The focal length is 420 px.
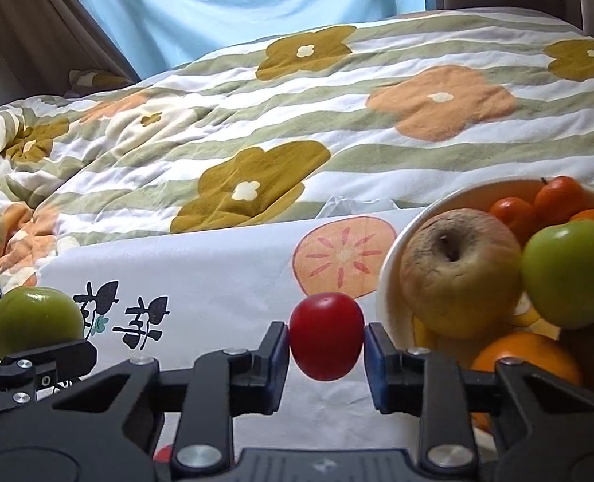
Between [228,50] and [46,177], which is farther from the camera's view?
[228,50]

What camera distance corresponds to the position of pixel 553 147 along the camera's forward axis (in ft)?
1.976

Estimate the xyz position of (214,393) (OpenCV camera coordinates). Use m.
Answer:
(-0.017, 0.030, 0.080)

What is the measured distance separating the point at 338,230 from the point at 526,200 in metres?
0.152

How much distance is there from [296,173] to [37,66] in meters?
1.458

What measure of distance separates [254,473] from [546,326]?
23.7 cm

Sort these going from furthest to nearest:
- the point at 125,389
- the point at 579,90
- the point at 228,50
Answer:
the point at 228,50, the point at 579,90, the point at 125,389

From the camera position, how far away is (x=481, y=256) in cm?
20.7

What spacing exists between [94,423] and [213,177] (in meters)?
0.777

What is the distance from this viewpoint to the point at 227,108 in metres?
1.016

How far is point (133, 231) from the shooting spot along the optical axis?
77.3 cm

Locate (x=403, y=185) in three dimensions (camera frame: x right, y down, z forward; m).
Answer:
(0.162, -0.085, 0.634)

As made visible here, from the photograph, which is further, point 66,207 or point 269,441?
point 66,207

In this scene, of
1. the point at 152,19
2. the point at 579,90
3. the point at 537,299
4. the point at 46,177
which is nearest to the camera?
the point at 537,299

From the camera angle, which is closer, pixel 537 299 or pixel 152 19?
pixel 537 299

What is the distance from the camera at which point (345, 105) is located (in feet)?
2.766

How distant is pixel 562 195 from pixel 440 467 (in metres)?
0.249

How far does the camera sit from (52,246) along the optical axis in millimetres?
842

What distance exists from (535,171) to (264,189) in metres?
0.452

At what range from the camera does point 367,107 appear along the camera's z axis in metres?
0.824

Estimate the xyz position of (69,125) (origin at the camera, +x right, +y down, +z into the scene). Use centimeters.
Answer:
(-71.8, -35.6, 116.8)

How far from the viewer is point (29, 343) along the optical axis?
6.80 inches

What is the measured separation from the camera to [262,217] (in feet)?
2.182
